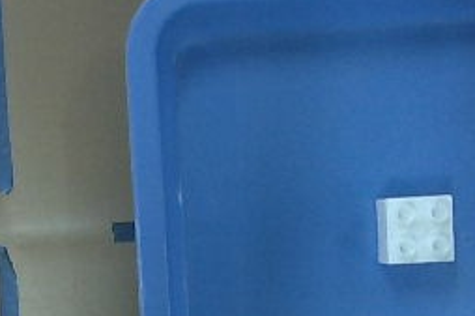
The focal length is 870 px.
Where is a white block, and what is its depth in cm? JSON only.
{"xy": [412, 223], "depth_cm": 44.6}
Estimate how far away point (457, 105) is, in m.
0.45
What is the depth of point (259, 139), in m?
0.46
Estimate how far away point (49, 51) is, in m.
0.46
